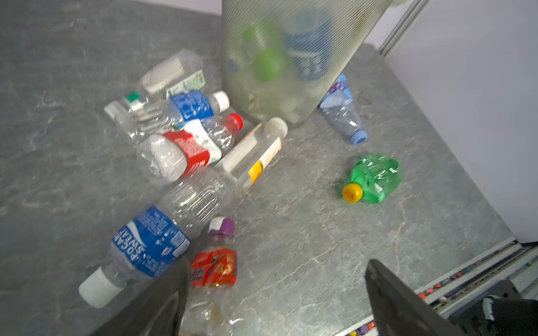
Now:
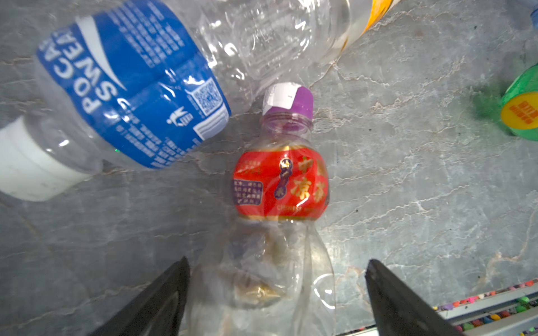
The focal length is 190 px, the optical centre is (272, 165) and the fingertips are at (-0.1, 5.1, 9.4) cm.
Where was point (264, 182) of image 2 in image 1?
[204, 268]
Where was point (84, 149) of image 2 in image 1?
[125, 275]
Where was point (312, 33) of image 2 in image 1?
[222, 196]
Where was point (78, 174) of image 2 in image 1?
[119, 289]
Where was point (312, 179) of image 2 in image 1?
[224, 263]
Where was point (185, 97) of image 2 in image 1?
[168, 242]
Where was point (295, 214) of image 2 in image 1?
[217, 282]
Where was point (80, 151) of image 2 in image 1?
[121, 277]
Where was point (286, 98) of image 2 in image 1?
[217, 225]
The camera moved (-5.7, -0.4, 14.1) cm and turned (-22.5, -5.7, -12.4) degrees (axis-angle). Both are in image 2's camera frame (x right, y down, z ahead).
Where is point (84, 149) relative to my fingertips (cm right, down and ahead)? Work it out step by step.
Match in image 1: (125, 275)
Lens distortion: small
Corrected for the turn = (125, 275) rotated by (22.5, 5.7, 12.4) degrees = (156, 161)
Disparity in x = 156 - 84 = 72 px
Pixels from centre = 156 - 272 = -116 px
Depth = (focal length · move right - pixels from centre · move ahead) / disparity = (190 · (-5.7) - (-116) · 14.1) / 72 = (-1083 - (-1635.6)) / 72 = 552.6 / 72 = 7.7 cm
Right of the camera = (x - centre x) · depth / focal length = (84 - 272) · 7.7 / 190 = -7.6 cm
Down from the camera = (y - centre y) · depth / focal length = (149 - 165) · 7.7 / 190 = -0.6 cm
Offset = (right, down, depth) - fingertips = (-7.6, -0.6, 7.7) - (-0.1, 5.1, 9.4) = (-7.5, -5.7, -1.7) cm
Between the fingers? no
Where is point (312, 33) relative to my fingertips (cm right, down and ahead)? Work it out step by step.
Match in image 1: (222, 196)
Lens distortion: small, but non-square pixels can throw off triangulation
Depth ≈ 10.2 cm
Right of the camera ≈ 2.2 cm
Down from the camera ≈ -6.7 cm
Offset = (right, down, depth) - fingertips = (2.2, -6.7, 10.2) - (-0.1, 5.1, 9.4) = (2.3, -11.8, 0.8) cm
Between the fingers? no
